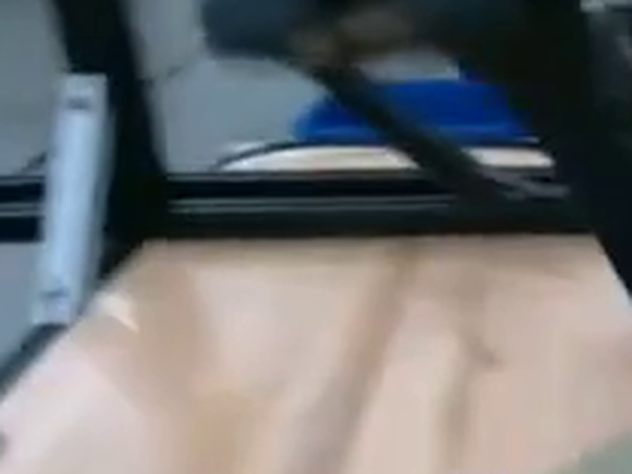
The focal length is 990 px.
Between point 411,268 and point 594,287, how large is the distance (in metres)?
0.110

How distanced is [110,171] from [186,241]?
60 millimetres

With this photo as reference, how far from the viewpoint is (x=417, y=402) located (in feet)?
1.493

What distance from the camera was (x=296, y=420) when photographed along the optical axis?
45.7cm

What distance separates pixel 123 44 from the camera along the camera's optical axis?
0.625 m

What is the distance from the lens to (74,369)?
0.533m

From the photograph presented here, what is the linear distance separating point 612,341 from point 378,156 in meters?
0.293

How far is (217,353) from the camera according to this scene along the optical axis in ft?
1.723

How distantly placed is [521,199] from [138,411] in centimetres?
26.0

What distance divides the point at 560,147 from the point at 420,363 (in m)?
0.295

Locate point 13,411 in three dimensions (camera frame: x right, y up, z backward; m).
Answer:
(-0.137, -0.083, -0.501)

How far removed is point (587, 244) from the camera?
0.586 meters

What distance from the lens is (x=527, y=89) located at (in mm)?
201

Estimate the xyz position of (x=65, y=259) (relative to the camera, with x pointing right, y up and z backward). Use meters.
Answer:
(-0.133, -0.015, -0.597)

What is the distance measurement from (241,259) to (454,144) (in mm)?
147

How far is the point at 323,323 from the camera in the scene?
1.774 feet

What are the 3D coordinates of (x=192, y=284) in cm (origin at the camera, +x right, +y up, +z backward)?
(-6.7, -2.9, -60.7)

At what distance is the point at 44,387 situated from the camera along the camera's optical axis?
51.8 cm
